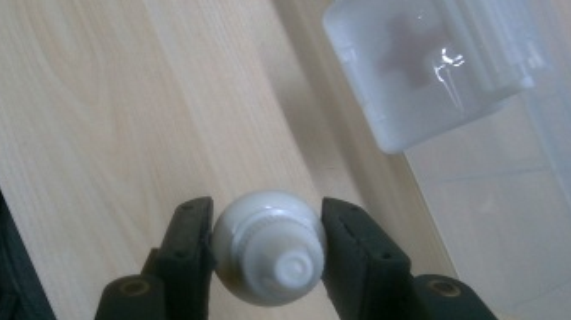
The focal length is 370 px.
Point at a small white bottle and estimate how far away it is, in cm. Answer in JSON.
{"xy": [268, 234], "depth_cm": 8.1}
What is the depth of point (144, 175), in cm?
20.1
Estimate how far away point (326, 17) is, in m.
0.158
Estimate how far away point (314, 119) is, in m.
0.211
